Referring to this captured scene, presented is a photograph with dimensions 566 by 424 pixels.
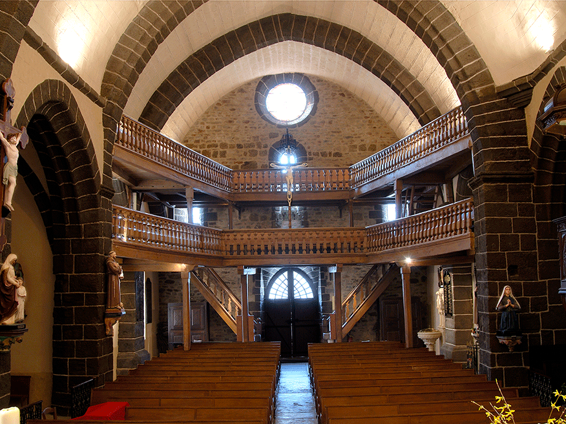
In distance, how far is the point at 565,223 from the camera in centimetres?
644

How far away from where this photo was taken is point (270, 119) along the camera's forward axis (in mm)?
19809

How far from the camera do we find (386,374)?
9.50 m

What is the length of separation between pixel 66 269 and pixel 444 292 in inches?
418

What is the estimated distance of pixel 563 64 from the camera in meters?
8.87

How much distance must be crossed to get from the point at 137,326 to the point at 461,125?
31.5 ft

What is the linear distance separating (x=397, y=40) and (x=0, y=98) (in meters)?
11.0

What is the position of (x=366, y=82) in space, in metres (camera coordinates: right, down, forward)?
(2.81, -4.40, 18.45)

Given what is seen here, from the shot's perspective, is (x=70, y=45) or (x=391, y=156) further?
(x=391, y=156)

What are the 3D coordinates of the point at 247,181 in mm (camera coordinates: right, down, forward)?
(-1138, -1001, 17552)

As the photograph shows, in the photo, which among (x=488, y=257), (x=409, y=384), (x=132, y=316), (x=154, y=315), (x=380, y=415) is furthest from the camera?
(x=154, y=315)

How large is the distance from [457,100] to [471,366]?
22.2 feet

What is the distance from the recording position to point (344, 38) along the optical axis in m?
15.9

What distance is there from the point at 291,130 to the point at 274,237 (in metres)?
5.64

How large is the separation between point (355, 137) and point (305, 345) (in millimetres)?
7680

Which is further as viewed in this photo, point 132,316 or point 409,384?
point 132,316

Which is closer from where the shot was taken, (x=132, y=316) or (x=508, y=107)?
(x=508, y=107)

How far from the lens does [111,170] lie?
10794 millimetres

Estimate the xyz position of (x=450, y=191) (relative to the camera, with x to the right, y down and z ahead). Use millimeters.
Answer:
(4589, -566, 14946)

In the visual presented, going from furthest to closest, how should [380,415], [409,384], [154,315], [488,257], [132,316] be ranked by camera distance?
1. [154,315]
2. [132,316]
3. [488,257]
4. [409,384]
5. [380,415]

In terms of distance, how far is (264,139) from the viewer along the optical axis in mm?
19807

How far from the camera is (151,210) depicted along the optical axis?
18.0m

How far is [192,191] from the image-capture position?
14928 millimetres
